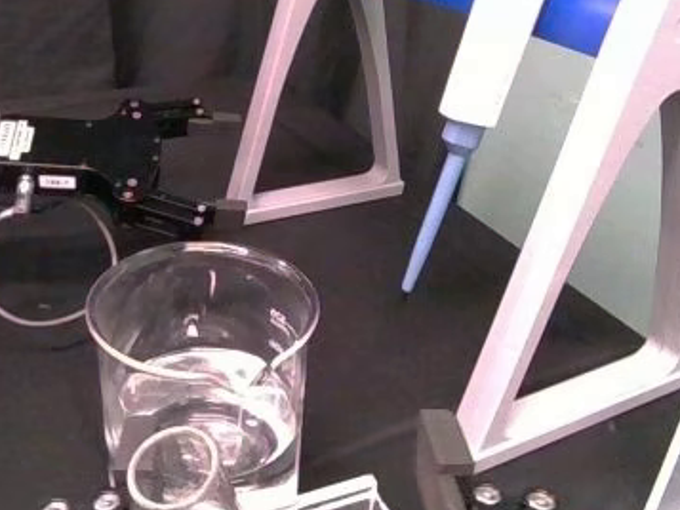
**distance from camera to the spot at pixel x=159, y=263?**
33.3 cm

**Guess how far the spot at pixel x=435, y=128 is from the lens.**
105.3 cm

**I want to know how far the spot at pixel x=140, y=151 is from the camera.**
43.2 cm

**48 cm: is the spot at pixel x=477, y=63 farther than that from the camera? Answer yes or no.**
no

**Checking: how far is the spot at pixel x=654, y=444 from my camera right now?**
43.9 cm

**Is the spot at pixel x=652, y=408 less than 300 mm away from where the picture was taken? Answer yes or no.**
no

